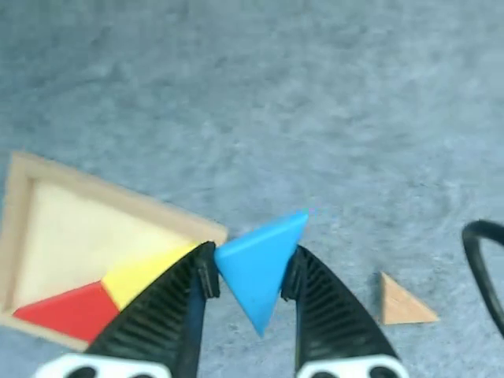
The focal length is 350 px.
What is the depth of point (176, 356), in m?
0.078
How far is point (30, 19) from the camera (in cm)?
17.3
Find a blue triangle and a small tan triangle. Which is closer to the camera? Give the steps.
Blue triangle: pixel (253, 261), depth ~ 11.4 cm
Small tan triangle: pixel (403, 309), depth ~ 21.4 cm
Compare the depths: 11.4 < 21.4
Closer to the camera: blue triangle
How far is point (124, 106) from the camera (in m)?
0.186
